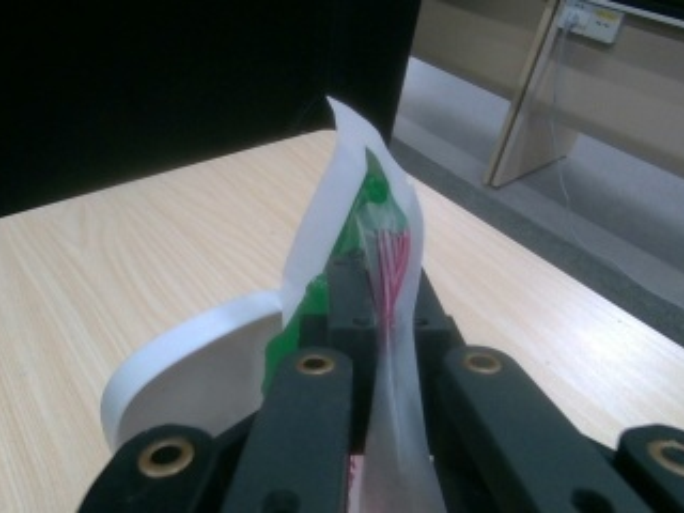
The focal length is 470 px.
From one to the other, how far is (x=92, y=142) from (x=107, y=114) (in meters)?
0.051

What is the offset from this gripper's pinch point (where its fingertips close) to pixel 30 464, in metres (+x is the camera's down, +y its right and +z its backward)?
(0.116, -0.187, -0.152)

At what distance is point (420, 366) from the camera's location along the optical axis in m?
0.081

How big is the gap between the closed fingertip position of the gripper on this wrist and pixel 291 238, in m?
0.342

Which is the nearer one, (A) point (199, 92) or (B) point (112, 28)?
(B) point (112, 28)

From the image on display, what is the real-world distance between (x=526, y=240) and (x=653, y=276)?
0.420m

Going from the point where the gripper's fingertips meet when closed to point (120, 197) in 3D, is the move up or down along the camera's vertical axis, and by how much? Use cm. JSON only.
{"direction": "up", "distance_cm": 6.7}

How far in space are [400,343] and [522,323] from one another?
352 millimetres

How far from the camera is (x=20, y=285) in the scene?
1.198 ft

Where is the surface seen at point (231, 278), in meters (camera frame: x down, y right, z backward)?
(0.019, -0.095, -0.399)

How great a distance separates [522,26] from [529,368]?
1493 mm

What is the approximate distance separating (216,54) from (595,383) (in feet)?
2.489

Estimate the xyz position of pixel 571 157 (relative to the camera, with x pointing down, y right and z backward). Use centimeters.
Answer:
(-46.0, 106.1, -217.8)

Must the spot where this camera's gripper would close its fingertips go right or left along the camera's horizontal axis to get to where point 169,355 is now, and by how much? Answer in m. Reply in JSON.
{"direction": "left", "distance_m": 0.051}

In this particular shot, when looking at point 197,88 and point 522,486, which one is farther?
point 197,88

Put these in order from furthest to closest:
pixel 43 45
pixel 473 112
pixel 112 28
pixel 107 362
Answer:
pixel 473 112 > pixel 112 28 > pixel 43 45 > pixel 107 362

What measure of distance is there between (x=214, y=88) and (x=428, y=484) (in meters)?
0.876

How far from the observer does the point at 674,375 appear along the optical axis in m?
0.379

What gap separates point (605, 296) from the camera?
148.9 centimetres

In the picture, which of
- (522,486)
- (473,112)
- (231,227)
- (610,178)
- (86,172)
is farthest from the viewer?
(473,112)

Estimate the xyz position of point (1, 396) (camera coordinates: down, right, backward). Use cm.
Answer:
(9.2, -22.3, -29.4)

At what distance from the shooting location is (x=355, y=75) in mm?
1115

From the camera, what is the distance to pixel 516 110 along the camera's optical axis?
164.5 cm

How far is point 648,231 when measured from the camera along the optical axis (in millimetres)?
1788

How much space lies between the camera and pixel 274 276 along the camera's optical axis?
1.333 ft

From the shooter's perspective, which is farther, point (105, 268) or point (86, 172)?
point (86, 172)

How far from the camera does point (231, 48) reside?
2.697ft
